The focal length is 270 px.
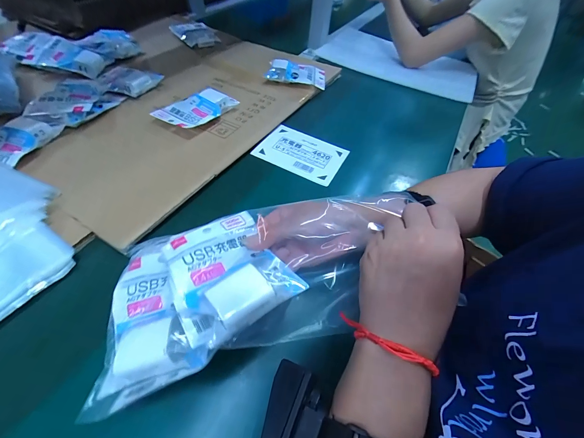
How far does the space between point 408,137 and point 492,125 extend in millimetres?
302

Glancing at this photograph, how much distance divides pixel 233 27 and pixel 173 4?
8.69 inches

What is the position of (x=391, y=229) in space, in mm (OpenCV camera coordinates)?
(87, 9, 233)

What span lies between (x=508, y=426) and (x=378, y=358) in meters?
0.083

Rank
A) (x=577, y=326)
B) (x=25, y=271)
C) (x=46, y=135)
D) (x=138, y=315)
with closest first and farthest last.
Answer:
(x=577, y=326) → (x=138, y=315) → (x=25, y=271) → (x=46, y=135)

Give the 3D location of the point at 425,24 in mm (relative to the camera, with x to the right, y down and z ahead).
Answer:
(436, -636, 875)

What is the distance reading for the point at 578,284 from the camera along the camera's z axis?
0.608 feet

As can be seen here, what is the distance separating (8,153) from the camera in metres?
0.389

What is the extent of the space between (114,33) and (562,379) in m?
0.918

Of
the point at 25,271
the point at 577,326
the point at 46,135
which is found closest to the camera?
the point at 577,326

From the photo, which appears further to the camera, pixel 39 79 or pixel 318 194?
pixel 39 79

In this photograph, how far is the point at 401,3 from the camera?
861 millimetres

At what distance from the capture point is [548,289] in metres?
0.202

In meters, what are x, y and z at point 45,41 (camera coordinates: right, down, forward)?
(-0.526, -0.379, 0.571)

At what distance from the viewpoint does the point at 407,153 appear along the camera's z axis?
2.614ft

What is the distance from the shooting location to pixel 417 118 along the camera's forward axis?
0.691m

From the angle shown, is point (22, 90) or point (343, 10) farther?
point (343, 10)

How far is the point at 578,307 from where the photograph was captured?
0.573 ft

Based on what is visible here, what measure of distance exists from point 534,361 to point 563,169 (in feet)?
0.708

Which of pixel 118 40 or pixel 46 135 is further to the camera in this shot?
pixel 118 40

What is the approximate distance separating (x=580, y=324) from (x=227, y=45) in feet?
2.860

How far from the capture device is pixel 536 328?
185 mm

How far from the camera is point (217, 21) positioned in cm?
104.5
